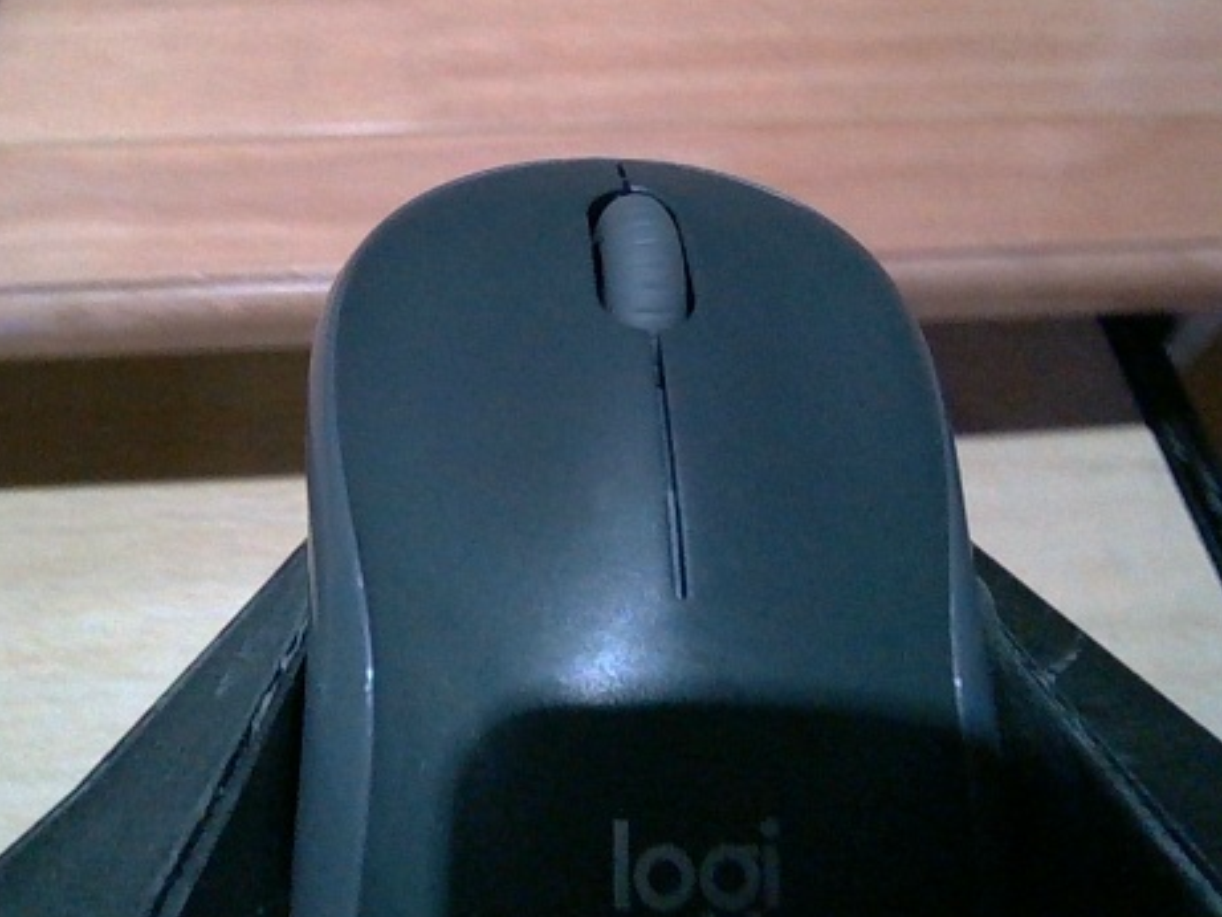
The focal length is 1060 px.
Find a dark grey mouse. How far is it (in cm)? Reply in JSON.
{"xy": [648, 655], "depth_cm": 7.2}
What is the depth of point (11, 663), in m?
0.253
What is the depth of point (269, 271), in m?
0.227
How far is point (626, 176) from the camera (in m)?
0.102
